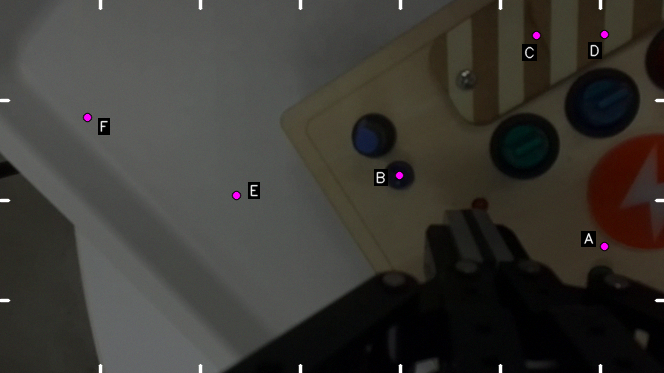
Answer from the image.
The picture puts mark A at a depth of 16.7 cm.
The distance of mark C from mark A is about 7.5 cm.
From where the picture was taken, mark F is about 24.1 cm away.
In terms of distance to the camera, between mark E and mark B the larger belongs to mark E.
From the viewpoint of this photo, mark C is 15.5 cm away.
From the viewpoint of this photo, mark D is 15.0 cm away.
